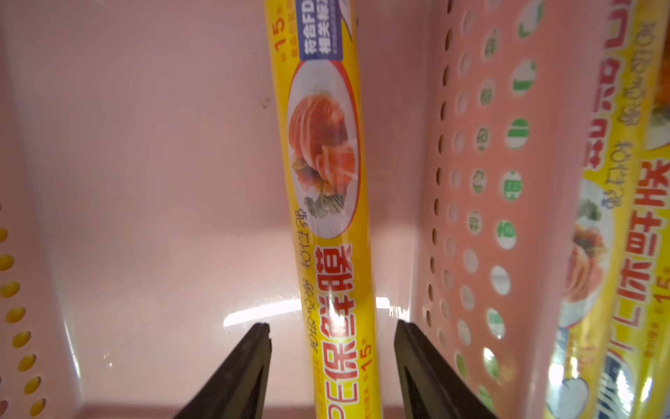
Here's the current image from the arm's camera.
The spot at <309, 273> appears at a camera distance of 11.0 centimetres.
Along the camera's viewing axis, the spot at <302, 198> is 10.4 centimetres out.
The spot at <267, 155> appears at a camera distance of 13.9 centimetres.
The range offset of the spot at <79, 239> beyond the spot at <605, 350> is 3.0 centimetres.
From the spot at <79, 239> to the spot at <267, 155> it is 12.9 centimetres.
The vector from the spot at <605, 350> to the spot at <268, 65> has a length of 22.0 centimetres.
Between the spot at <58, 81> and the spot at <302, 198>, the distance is 15.4 centimetres.
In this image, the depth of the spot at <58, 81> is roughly 13.0 centimetres.
